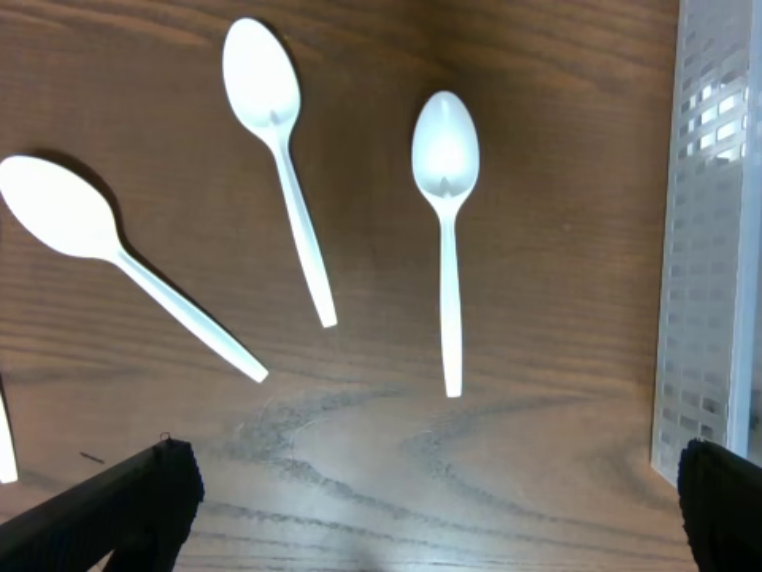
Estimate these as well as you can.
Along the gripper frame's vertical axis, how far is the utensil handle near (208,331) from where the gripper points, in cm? The gripper should go 7.4 cm down.
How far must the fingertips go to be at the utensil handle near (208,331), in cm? 22.3 cm in a straight line.
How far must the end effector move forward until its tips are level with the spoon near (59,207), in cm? Roughly 18.8 cm.
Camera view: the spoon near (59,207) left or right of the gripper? Looks like left.
